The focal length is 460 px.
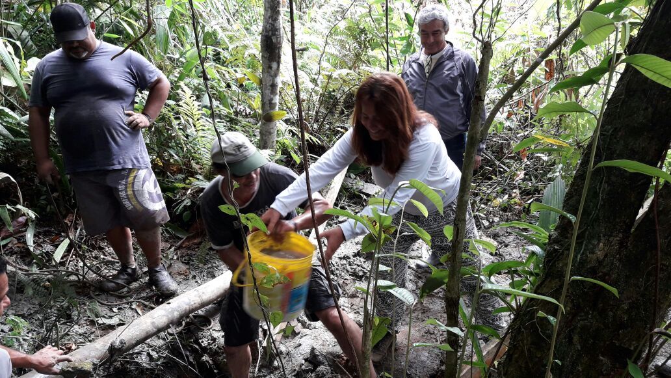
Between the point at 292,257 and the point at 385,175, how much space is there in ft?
2.36

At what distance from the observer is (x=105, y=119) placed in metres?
3.02

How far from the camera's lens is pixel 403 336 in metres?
3.13

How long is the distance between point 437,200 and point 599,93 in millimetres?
2399

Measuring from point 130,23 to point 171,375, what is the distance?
4.00 metres

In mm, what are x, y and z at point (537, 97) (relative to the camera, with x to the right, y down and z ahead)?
(2088, -941, 4793)

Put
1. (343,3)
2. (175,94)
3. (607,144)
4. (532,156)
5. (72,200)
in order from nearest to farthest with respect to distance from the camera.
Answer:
1. (607,144)
2. (72,200)
3. (175,94)
4. (532,156)
5. (343,3)

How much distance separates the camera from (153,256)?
330cm

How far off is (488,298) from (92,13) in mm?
4626

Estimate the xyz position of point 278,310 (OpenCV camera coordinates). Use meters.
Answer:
(-0.25, 0.53, 2.04)

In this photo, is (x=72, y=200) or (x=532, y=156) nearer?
(x=72, y=200)

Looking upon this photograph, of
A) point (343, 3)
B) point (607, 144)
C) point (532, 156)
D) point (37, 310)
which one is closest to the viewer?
point (607, 144)

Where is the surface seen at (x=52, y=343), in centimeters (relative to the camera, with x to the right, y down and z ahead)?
(-166, 91, 272)

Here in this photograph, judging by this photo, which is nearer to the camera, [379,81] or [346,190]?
[379,81]

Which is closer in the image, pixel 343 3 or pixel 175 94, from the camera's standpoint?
pixel 175 94

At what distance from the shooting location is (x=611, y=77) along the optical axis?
931 mm

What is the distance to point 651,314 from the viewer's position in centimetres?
129

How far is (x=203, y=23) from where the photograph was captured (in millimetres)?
5379

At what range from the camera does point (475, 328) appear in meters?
1.32

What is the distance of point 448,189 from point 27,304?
2.86m

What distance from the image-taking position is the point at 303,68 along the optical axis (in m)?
6.00

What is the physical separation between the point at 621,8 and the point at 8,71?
4291mm

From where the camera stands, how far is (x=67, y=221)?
12.5 ft
